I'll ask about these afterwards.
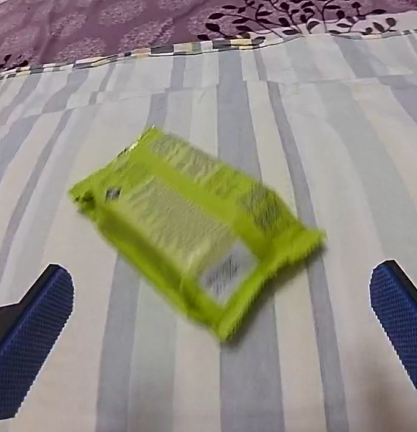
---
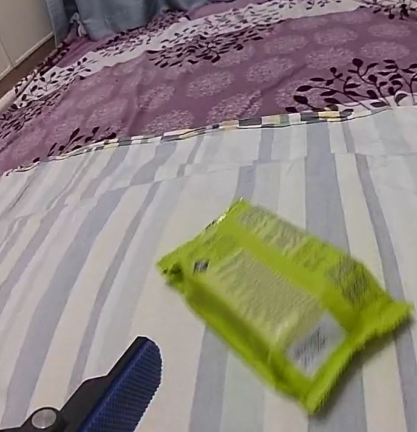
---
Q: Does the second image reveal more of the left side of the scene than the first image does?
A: Yes
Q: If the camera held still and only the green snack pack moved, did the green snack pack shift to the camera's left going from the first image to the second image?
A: No
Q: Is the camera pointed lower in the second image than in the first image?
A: No
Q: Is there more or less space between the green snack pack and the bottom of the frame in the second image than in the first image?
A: Less
